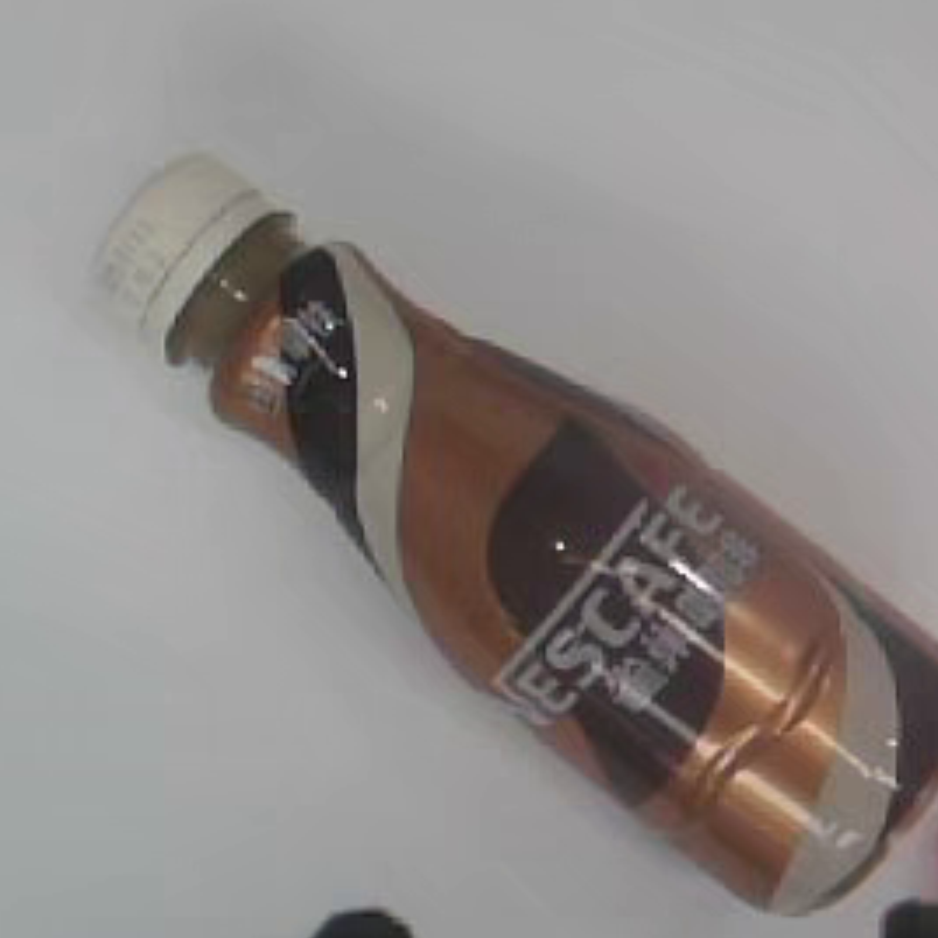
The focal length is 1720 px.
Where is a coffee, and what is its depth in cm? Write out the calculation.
Location: (547, 586)
Edges: (130, 204), (909, 827)
Size in the image = √((909 - 130)² + (827 - 204)²) = 997 px
Real size ≈ 16.5 cm
Depth = focal length · real size / size in the image = 1720 · 16.5 / 997 = 28.5 cm
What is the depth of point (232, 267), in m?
0.287
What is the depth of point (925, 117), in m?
0.341
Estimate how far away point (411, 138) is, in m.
0.330
